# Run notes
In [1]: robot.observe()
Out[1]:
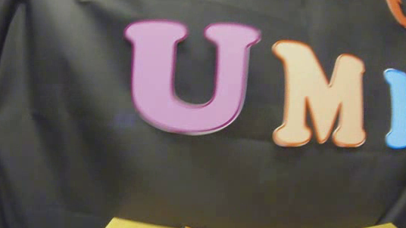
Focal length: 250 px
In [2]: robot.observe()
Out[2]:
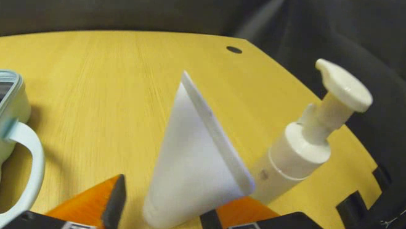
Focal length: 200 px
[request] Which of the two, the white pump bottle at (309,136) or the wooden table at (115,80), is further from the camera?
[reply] The wooden table
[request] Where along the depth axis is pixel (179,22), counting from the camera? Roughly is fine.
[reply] About 60 cm
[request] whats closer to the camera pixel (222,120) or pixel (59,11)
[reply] Pixel (222,120)
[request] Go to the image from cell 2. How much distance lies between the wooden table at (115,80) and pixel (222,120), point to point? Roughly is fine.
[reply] About 21 cm
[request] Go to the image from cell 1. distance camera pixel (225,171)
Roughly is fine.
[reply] About 62 cm
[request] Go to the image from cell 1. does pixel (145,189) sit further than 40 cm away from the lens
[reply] Yes
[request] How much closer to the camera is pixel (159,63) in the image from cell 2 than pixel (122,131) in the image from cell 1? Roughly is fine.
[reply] 19 cm
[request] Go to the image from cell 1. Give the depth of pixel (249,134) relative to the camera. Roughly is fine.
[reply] About 61 cm
